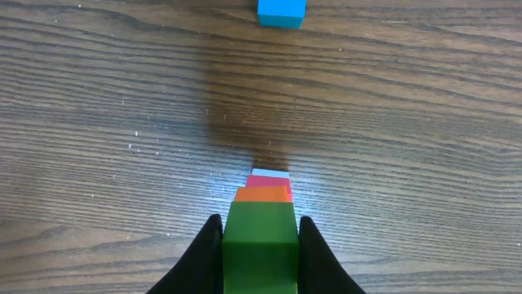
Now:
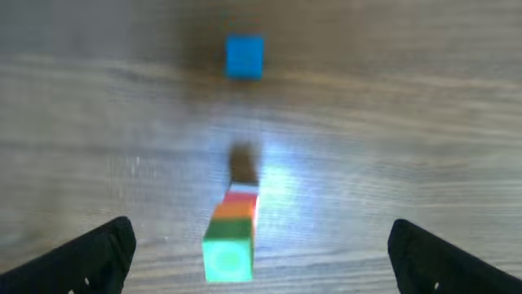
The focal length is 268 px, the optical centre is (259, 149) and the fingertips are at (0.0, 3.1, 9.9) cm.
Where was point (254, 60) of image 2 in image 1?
[296, 2]
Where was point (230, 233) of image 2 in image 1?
[263, 221]
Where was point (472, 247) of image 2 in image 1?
out of view
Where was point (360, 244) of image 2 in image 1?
[413, 251]
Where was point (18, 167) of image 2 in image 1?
out of view
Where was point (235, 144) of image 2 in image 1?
[259, 116]
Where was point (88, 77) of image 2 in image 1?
[77, 23]
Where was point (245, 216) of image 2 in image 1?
[281, 201]
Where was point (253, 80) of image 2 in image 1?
[290, 29]
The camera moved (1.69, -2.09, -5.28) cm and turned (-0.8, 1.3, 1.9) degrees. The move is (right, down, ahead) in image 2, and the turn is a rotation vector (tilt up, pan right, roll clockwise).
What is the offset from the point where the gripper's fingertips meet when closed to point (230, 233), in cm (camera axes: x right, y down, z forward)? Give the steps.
Same point in image 1: (263, 221)
Lens distortion: small
Without the rotation = (263, 221) rotated by (0.8, -1.3, -1.9) degrees = (259, 217)
Parallax in x = 259 - 230 = 29 px
Pixels from centre = 259 - 259 = 0 px
Depth = (focal length * move right - pixels from centre * move ahead) / parallax = (268 * 1.69 - 0 * (-5.28)) / 29 = (452.92 - 0) / 29 = 452.92 / 29 = 15.6 cm
Right of the camera = (x - centre x) * depth / focal length = (230 - 259) * 15.6 / 268 = -1.7 cm
Down from the camera = (y - centre y) * depth / focal length = (233 - 149) * 15.6 / 268 = 4.9 cm
From the fingertips = (right, down, depth) - fingertips = (-1.7, 4.9, 15.6) - (0.0, 3.1, 9.9) = (-1.7, 1.8, 5.7) cm
Between the fingers? no
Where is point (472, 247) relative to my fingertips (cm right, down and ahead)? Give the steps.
Same point in image 1: out of view, so can't triangulate
Depth ~ 25.5 cm
Right of the camera ~ 20.5 cm
Down from the camera ~ 9.4 cm
From the fingertips = (right, down, depth) - fingertips = (20.5, 9.4, 25.5) - (0.0, 3.1, 9.9) = (20.5, 6.3, 15.6) cm
Between the fingers? no
